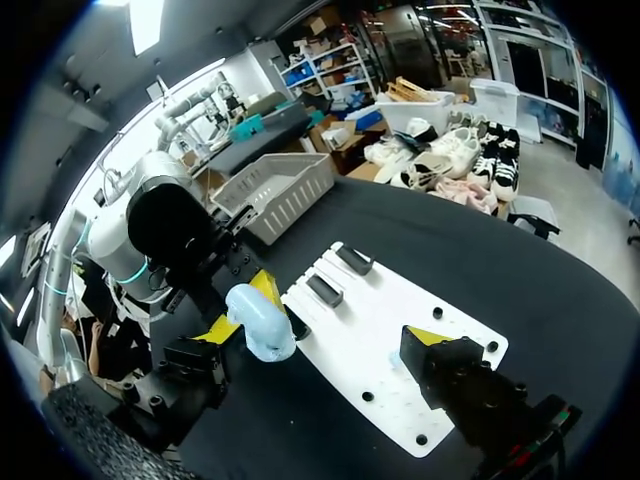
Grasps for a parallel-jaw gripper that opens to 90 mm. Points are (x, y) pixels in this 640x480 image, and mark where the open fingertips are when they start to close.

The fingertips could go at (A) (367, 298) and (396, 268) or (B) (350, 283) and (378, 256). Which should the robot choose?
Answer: B

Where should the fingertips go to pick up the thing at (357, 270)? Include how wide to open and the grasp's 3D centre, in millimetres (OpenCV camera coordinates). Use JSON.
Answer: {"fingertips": [[347, 275], [367, 254]], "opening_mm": 43, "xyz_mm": [47, 19, 296]}

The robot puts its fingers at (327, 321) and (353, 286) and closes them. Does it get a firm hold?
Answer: Yes

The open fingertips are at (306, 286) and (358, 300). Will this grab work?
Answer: No

